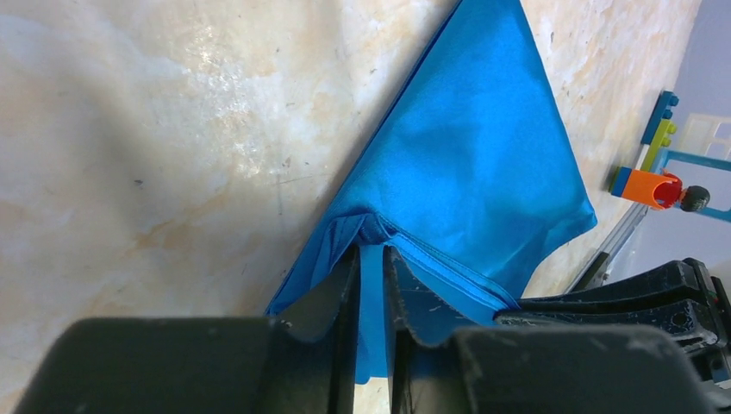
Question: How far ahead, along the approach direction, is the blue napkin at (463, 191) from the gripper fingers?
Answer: I'd say 0.053 m.

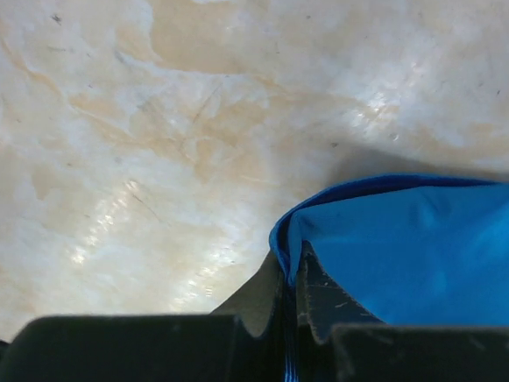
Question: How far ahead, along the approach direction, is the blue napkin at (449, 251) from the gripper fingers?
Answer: I'd say 0.017 m.

